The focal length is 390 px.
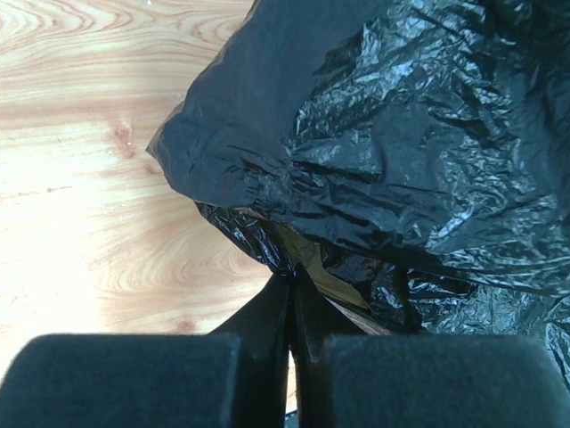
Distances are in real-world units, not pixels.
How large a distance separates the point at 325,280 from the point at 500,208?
2.07 inches

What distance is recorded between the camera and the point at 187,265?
1.128 ft

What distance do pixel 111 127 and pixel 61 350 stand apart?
0.32 m

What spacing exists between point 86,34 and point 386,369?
0.36 meters

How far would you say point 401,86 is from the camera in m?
0.09

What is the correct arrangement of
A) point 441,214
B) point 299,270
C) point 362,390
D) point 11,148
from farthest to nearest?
point 11,148 > point 299,270 > point 441,214 > point 362,390

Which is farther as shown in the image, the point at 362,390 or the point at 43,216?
the point at 43,216

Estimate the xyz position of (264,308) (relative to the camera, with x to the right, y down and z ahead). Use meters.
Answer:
(-0.005, 0.023, 0.095)

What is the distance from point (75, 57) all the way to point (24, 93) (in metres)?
0.05

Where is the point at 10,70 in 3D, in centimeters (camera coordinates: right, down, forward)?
(-20.4, -10.6, 28.8)

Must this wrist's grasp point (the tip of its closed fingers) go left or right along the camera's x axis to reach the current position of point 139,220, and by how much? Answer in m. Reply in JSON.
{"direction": "left", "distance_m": 0.125}

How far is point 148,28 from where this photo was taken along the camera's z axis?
1.061ft

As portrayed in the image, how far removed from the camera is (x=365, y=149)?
0.307 feet

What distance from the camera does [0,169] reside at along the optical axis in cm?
28.8

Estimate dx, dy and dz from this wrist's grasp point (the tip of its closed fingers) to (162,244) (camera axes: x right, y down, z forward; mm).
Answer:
(-108, 7, 185)

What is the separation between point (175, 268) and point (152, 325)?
0.05m

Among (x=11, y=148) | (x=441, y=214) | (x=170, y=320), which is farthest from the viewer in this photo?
(x=170, y=320)

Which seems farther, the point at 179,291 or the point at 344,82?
the point at 179,291

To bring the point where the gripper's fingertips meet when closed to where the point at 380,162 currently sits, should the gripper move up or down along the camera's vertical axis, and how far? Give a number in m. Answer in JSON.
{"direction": "up", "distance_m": 0.032}

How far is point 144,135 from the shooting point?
326mm

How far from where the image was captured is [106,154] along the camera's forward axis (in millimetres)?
315

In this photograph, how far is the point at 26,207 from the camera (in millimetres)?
295

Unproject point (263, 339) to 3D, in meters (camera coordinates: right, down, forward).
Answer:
(-0.004, 0.024, 0.075)

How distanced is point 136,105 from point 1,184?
116mm

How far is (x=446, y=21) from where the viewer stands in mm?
89

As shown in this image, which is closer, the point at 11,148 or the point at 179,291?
the point at 11,148

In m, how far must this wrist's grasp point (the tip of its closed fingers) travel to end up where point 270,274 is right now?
0.23
